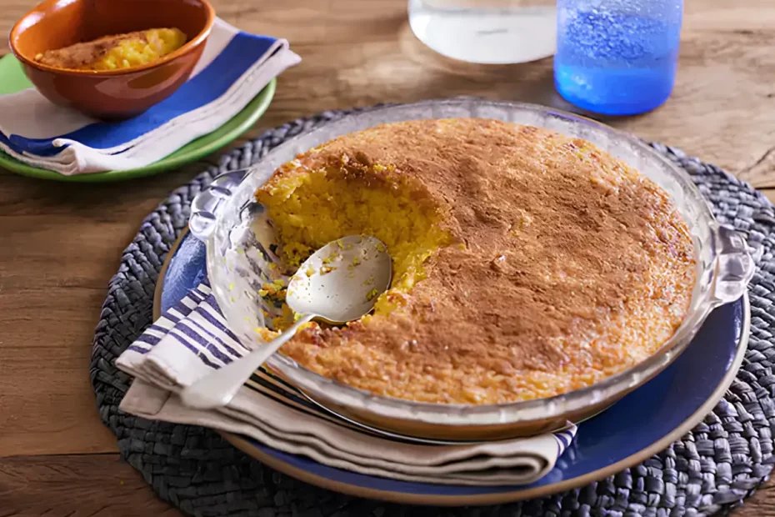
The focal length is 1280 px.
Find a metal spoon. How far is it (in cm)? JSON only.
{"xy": [310, 298], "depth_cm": 61.9}
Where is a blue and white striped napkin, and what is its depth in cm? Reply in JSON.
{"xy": [299, 418], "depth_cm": 55.5}
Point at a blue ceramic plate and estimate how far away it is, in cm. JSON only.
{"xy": [592, 440], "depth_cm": 54.8}
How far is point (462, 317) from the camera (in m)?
0.58
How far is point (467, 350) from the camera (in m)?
0.56
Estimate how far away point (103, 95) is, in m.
0.74
